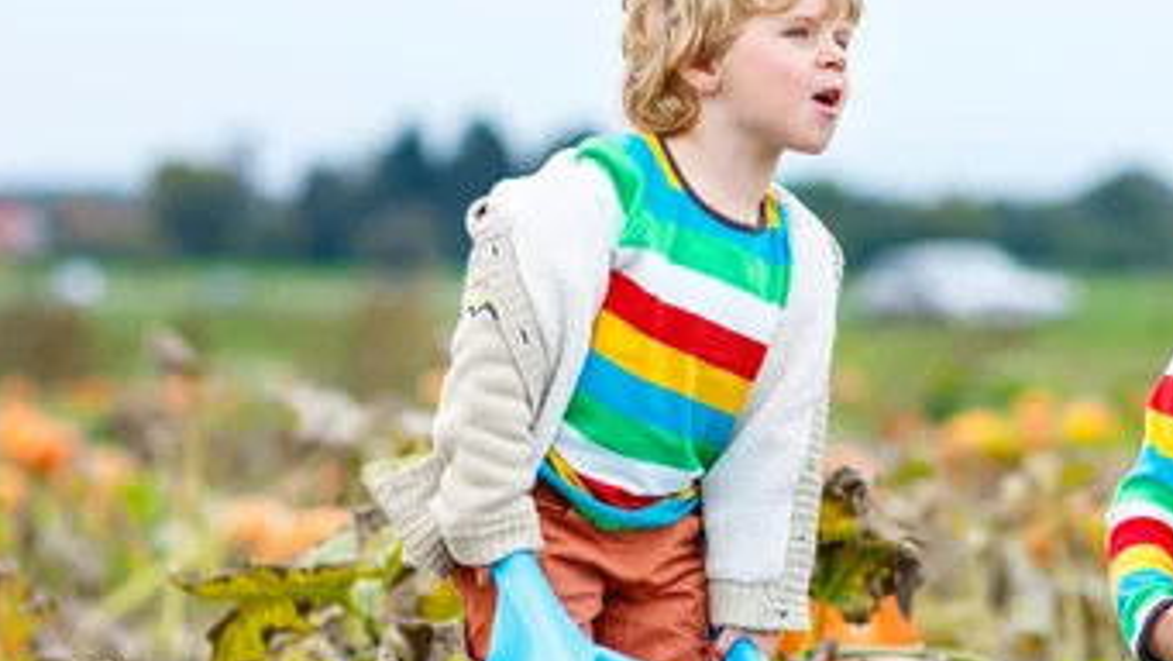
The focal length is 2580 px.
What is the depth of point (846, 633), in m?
4.414
